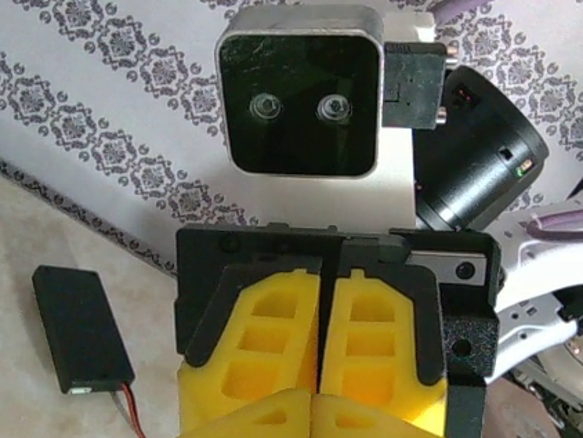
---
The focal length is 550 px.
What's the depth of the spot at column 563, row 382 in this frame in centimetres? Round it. 129 cm
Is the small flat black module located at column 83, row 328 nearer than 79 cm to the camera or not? yep
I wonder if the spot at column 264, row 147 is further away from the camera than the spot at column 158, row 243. nope
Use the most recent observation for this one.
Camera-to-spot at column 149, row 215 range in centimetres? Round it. 77 cm
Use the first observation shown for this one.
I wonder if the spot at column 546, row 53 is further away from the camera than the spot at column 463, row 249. yep
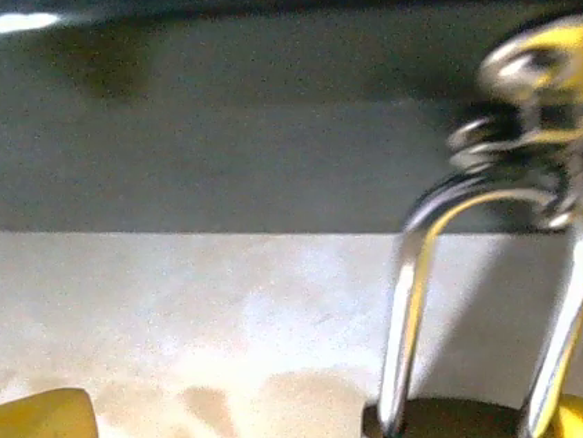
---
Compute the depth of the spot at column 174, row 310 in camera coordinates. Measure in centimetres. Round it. 12 cm
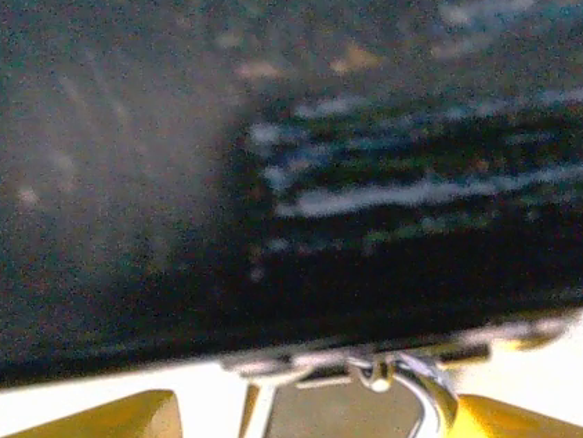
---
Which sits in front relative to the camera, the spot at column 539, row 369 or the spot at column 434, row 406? the spot at column 434, row 406
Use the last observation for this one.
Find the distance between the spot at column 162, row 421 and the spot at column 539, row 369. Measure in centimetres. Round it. 7 cm
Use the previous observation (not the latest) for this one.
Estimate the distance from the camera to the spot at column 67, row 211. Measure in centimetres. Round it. 10 cm
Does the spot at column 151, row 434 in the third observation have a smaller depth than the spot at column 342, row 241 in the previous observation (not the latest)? yep
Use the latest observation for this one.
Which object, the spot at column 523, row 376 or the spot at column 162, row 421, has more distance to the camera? the spot at column 523, row 376
